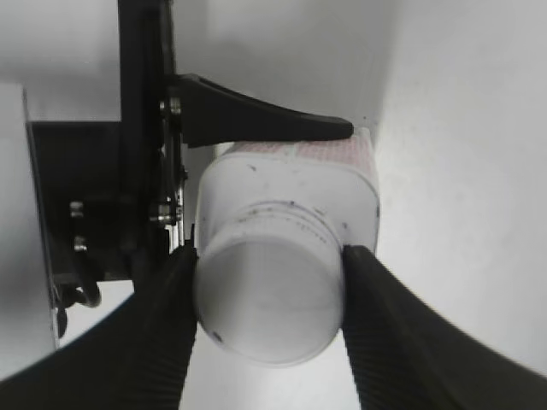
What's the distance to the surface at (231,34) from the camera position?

201mm

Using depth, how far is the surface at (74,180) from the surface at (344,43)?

129mm

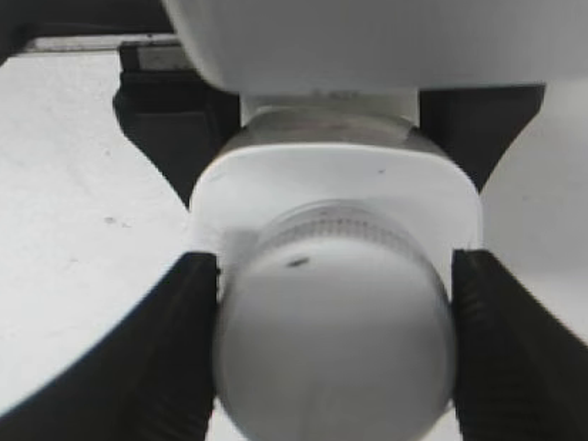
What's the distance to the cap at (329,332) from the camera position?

105mm

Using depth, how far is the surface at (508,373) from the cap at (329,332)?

28mm

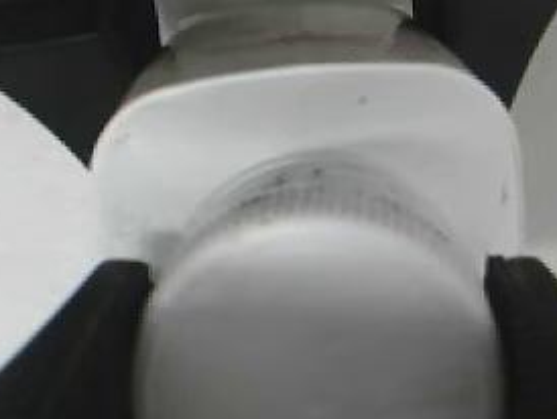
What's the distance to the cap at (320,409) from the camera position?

101mm

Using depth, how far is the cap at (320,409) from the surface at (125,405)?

20mm

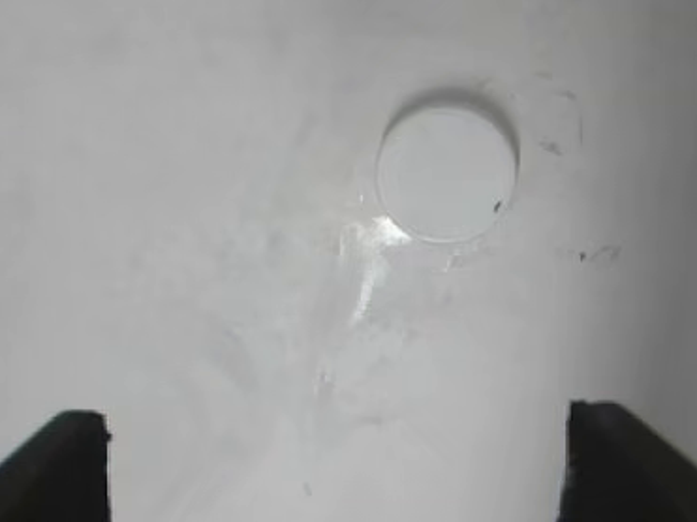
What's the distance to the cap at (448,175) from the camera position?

253mm

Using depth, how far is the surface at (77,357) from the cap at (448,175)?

133mm

